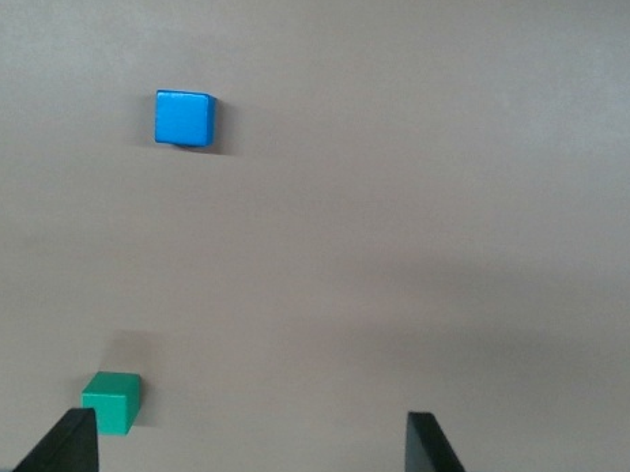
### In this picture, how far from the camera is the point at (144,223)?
About 56.1 cm

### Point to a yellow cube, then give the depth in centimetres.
Not in the image

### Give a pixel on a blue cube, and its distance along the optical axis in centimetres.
(187,117), 49.4 cm

